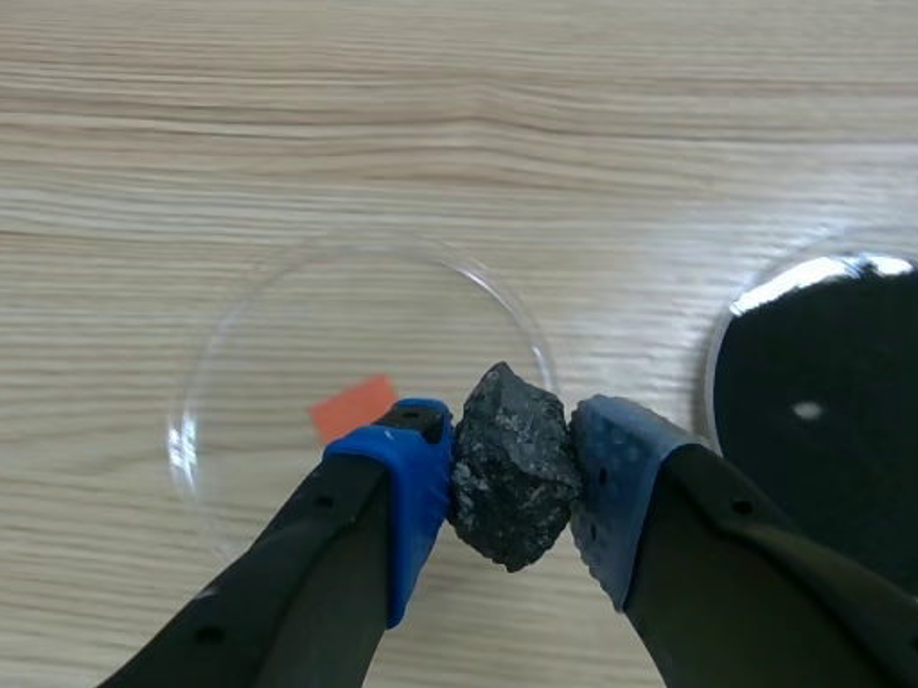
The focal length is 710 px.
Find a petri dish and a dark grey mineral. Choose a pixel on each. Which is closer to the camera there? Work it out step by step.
Petri dish: at (344, 311), depth ≈ 18.6 cm
Dark grey mineral: at (516, 482), depth ≈ 12.8 cm
Comparison: 12.8 < 18.6
Closer: dark grey mineral
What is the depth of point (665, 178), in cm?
19.1
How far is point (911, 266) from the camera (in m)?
0.179
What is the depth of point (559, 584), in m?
0.167
